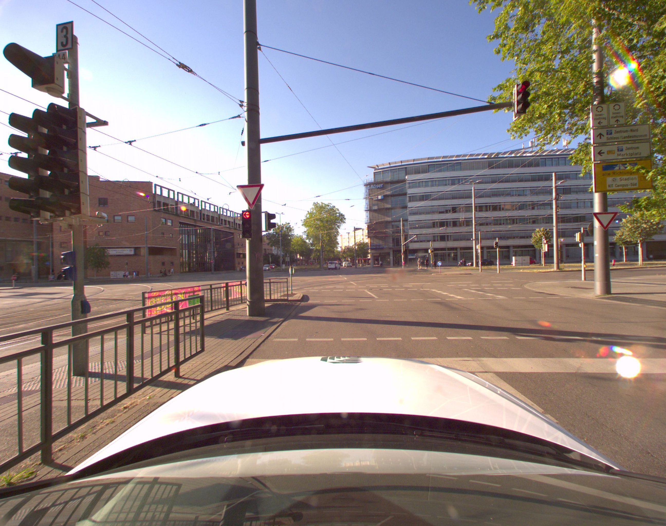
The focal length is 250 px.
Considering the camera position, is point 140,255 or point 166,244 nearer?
point 140,255

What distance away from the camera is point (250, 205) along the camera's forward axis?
7.48 meters

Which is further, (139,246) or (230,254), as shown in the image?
(230,254)

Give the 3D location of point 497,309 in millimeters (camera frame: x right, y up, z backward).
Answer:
(5037, -1492, -7834)

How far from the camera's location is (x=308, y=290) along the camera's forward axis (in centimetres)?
1484

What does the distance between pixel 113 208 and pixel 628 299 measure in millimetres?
72938

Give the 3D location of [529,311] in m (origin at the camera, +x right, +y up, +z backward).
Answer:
(5.76, -1.49, -7.49)

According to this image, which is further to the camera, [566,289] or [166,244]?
[166,244]

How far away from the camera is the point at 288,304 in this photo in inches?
369

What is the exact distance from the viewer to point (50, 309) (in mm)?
10541

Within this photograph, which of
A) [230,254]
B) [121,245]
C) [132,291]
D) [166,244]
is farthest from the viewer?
[230,254]

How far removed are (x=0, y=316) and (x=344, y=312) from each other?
1294 cm

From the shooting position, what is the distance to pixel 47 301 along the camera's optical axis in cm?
1394

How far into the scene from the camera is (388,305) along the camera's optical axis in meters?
8.69

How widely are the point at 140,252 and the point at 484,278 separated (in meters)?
63.2

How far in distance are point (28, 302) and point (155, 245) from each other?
4694 centimetres

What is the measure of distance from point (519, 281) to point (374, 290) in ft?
35.5

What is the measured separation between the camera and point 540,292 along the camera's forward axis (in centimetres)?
1194

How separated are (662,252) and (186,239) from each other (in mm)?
119299

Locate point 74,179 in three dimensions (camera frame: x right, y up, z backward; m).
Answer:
(-3.32, 1.03, -3.15)

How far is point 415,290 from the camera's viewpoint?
1314 cm

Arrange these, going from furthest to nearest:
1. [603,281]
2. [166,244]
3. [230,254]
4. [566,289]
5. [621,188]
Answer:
[230,254]
[166,244]
[603,281]
[566,289]
[621,188]

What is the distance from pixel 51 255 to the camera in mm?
46198
